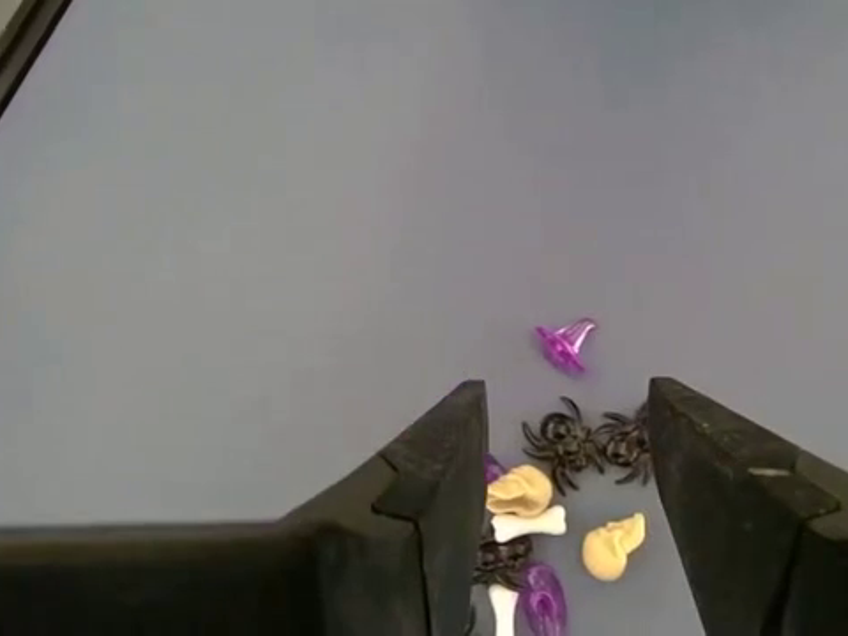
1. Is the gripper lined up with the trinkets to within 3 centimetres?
no
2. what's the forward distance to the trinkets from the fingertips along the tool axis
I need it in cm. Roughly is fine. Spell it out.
six centimetres
